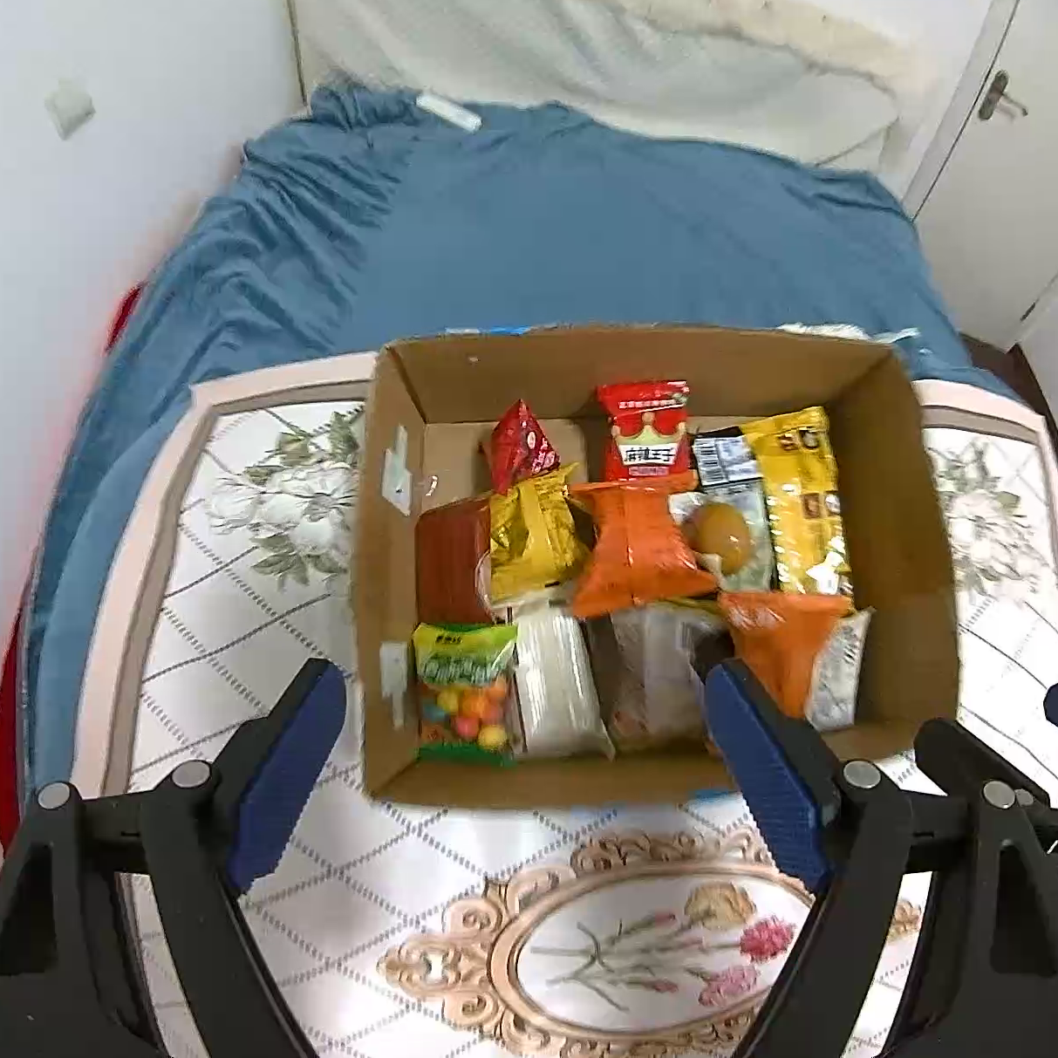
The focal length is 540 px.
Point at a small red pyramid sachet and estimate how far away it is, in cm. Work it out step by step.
Position in the image: (520, 448)
Endpoints: (499, 419), (528, 478)
Span in pixels = sqrt((528 - 499)^2 + (478 - 419)^2) = 66 px
Real span ≈ 4.0 cm
Depth = focal length * real span / span in pixels = 540 * 4.0 / 66 = 32.7 cm
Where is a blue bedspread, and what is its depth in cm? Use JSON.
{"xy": [563, 221], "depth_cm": 79.6}
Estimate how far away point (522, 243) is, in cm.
76.9
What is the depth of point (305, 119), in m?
0.871
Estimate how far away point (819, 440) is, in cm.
32.5
